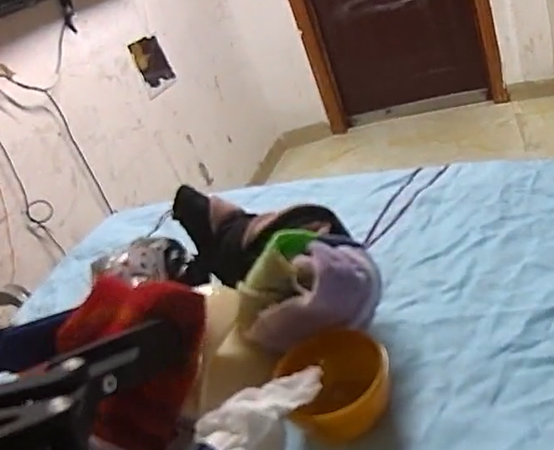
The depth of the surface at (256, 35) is 99.6 inches.
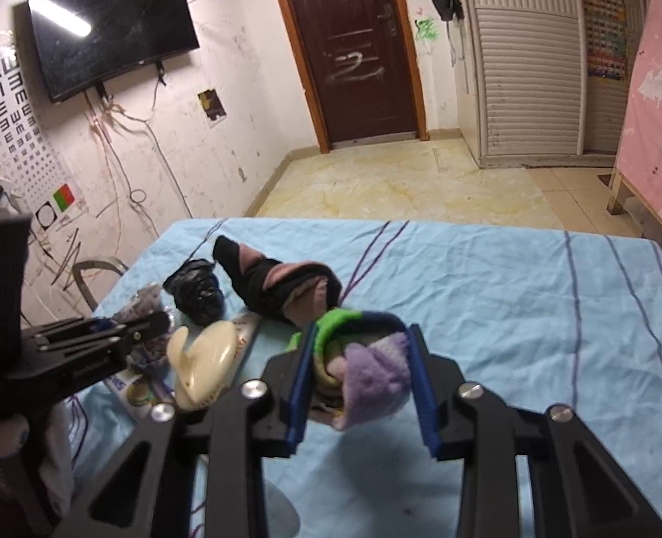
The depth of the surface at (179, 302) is 9.4 inches.
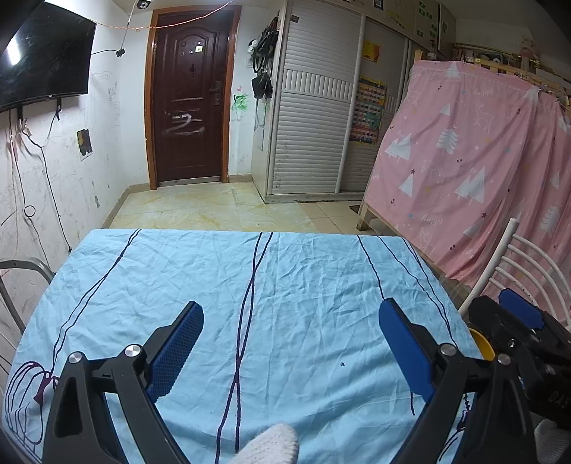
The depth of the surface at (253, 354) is 7.4 inches.
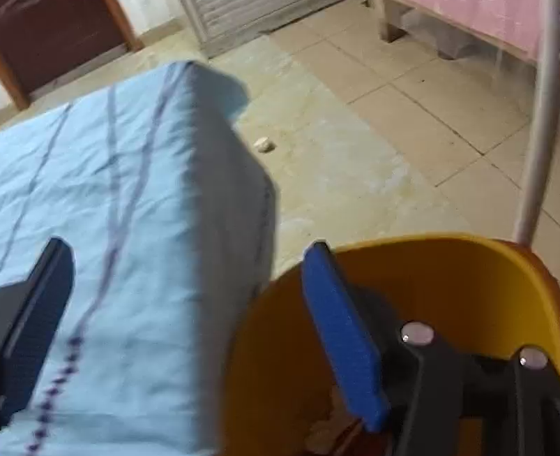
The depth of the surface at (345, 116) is 56.3 inches.
